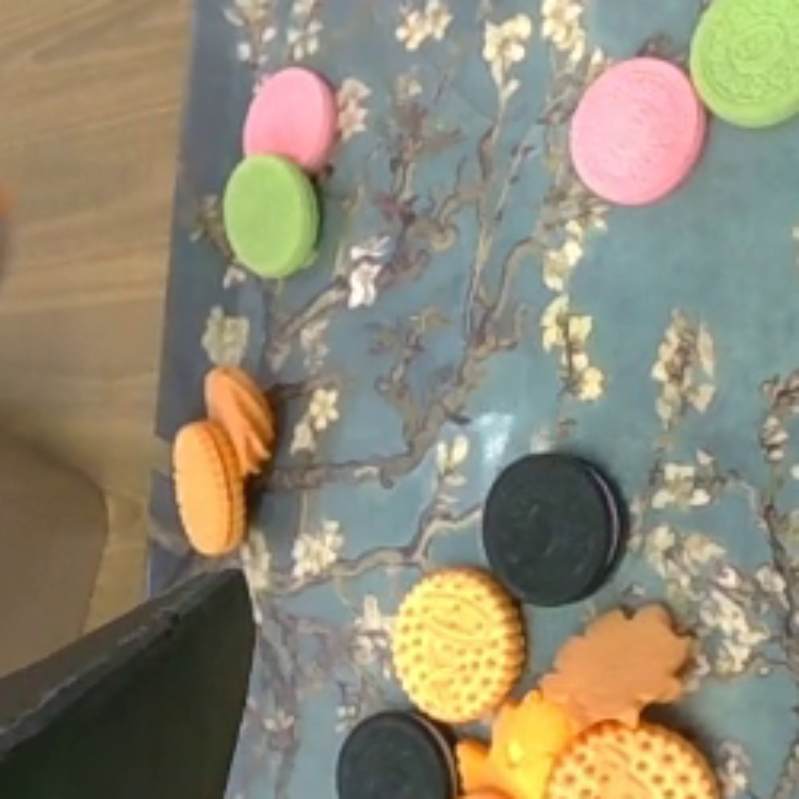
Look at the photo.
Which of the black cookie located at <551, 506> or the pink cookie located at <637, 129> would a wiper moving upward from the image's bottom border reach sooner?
the black cookie
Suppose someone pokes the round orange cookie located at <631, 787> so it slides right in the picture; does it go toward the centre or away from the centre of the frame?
away from the centre
